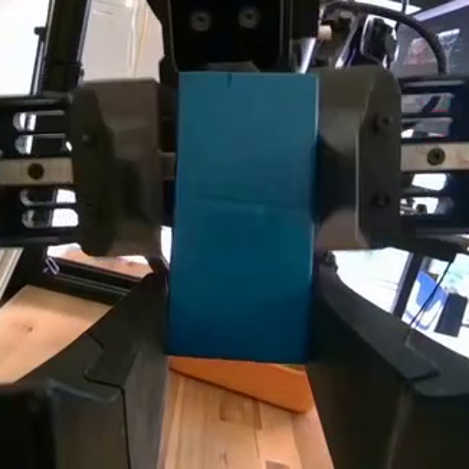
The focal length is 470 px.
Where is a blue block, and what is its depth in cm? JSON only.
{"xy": [240, 276], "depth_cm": 9.6}
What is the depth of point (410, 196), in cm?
17.1
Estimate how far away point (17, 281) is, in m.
0.621
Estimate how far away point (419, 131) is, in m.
0.169
